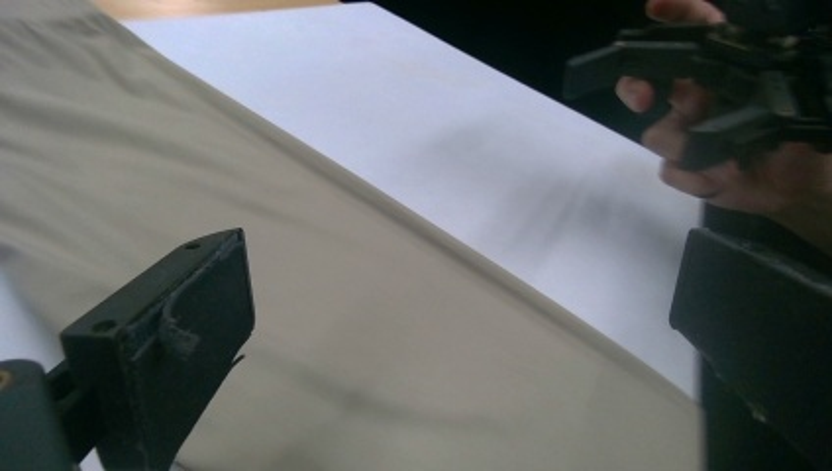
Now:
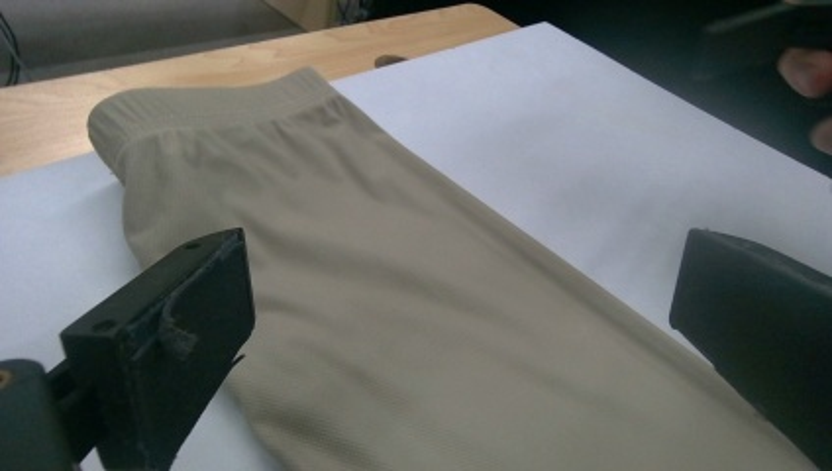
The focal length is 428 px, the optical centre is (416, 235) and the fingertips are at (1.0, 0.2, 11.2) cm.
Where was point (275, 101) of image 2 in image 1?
[27, 7]
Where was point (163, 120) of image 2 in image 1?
out of view
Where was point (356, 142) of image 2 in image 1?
[118, 51]
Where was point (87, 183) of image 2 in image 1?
out of view
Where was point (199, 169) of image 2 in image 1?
out of view
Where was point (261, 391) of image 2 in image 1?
out of view
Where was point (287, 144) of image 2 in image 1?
[39, 42]
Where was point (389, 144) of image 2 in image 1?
[158, 59]
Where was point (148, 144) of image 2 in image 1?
out of view
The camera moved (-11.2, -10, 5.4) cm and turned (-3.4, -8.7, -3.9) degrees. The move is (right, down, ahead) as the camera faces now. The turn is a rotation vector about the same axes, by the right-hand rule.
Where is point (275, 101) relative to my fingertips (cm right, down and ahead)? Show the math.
Match in image 1: (27, 7)
Lens distortion: small
Corrected for the turn = (27, 7) rotated by (3.4, 8.7, 3.9) degrees = (137, -21)
Parallax in x = 137 - 275 = -138 px
Pixels from centre = 137 - 416 = -279 px
Depth = (focal length * move right - pixels from centre * move ahead) / parallax = (428 * (-11.2) - (-279) * 5.4) / (-138) = (-4793.6 - (-1506.6)) / (-138) = -3287 / (-138) = 23.8 cm
Right of the camera ~ -7.9 cm
Down from the camera ~ -7.6 cm
Offset = (right, down, depth) - fingertips = (-7.9, -7.6, 23.8) - (1.0, 0.2, 11.2) = (-8.9, -7.8, 12.6) cm
Between the fingers? no
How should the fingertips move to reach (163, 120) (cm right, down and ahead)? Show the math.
Match in image 1: out of view, so can't triangulate
Estimated depth ~ 18.3 cm
Right of the camera = (x - centre x) * depth / focal length = (163 - 416) * 18.3 / 428 = -10.8 cm
Down from the camera = (y - centre y) * depth / focal length = (120 - 235) * 18.3 / 428 = -4.9 cm
Offset = (right, down, depth) - fingertips = (-10.8, -4.9, 18.3) - (1.0, 0.2, 11.2) = (-11.8, -5.1, 7.1) cm
Between the fingers? no
